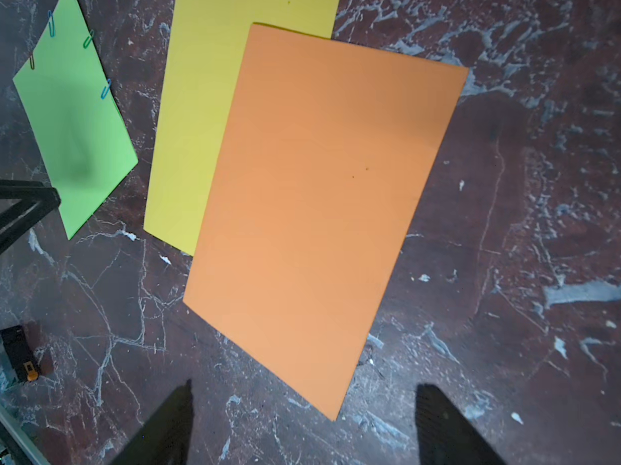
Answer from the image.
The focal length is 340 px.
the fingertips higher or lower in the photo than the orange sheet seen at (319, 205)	lower
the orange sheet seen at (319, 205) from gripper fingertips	13.5 centimeters
